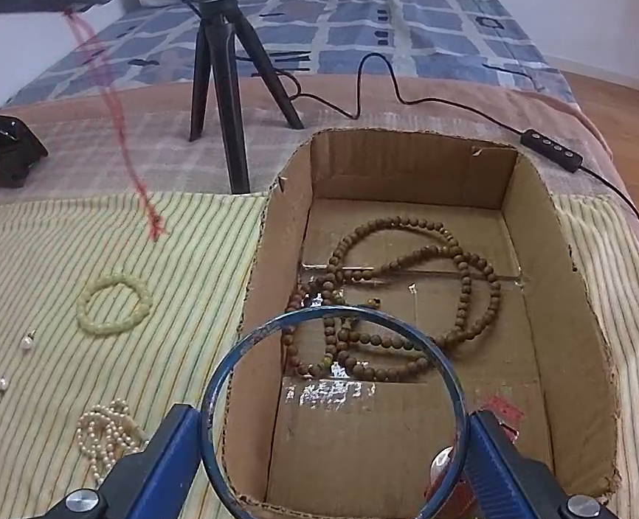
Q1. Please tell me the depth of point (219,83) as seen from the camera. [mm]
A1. 353mm

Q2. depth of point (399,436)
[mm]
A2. 224mm

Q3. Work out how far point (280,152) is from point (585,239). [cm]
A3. 28.7cm

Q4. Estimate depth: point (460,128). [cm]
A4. 45.2cm

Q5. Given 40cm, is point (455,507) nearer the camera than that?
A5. Yes

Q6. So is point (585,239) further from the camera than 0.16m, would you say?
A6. Yes

